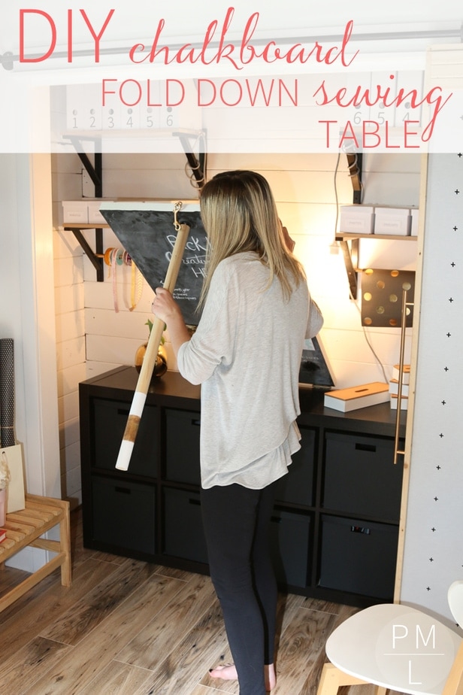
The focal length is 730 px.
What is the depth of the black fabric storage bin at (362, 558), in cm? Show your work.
Endpoints: (358, 520), (358, 595)
Actual size ≈ 27.1 cm
Size in the image = 595 − 520 = 75 px
Distance from the camera = focal length × actual size ÷ size in the image = 730 × 27.1 ÷ 75 = 263.8 cm
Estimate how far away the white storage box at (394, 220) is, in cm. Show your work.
Endpoints: (374, 221), (410, 221)
Actual size ≈ 12.4 cm
Size in the image = 410 − 374 = 36 px
Distance from the camera = focal length × actual size ÷ size in the image = 730 × 12.4 ÷ 36 = 251.4 cm
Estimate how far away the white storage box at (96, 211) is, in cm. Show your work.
Endpoints: (87, 202), (111, 202)
Actual size ≈ 9.9 cm
Size in the image = 111 − 87 = 24 px
Distance from the camera = focal length × actual size ÷ size in the image = 730 × 9.9 ÷ 24 = 301.1 cm
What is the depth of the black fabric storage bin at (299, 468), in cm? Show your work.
Endpoints: (303, 427), (294, 505)
Actual size ≈ 28.7 cm
Size in the image = √((303 − 294)² + (505 − 427)²) = 79 px
Distance from the camera = focal length × actual size ÷ size in the image = 730 × 28.7 ÷ 79 = 265.2 cm
